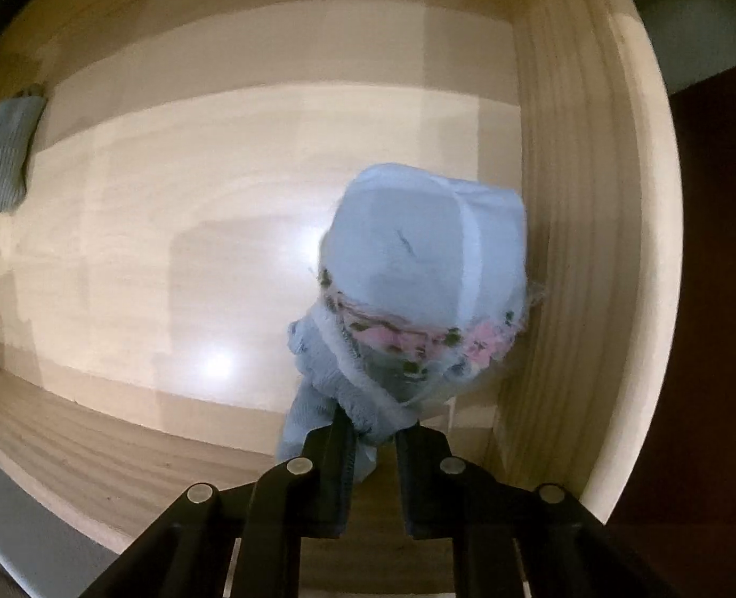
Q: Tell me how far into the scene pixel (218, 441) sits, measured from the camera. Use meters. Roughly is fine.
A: 0.15
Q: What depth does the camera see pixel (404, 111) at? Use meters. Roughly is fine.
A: 0.12
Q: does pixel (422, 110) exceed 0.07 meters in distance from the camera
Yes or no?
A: Yes.
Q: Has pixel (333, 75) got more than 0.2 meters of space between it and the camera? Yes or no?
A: No.
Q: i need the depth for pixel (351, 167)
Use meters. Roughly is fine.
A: 0.12
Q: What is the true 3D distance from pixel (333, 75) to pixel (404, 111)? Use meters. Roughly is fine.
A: 0.03
